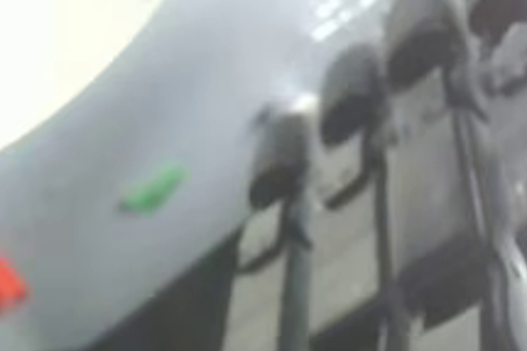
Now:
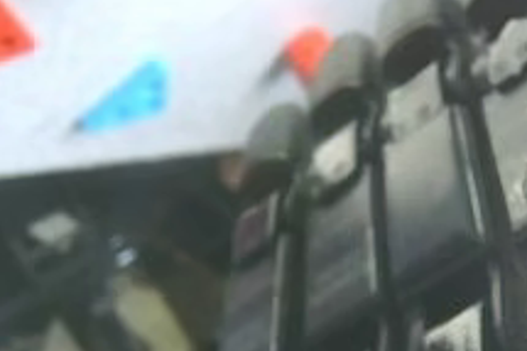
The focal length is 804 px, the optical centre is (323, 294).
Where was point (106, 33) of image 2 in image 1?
out of view
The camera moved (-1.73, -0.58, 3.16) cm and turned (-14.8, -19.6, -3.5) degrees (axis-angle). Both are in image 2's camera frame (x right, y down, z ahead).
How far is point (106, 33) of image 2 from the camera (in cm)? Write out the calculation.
Match in image 1: out of view, so can't triangulate
Depth ≈ 34.9 cm
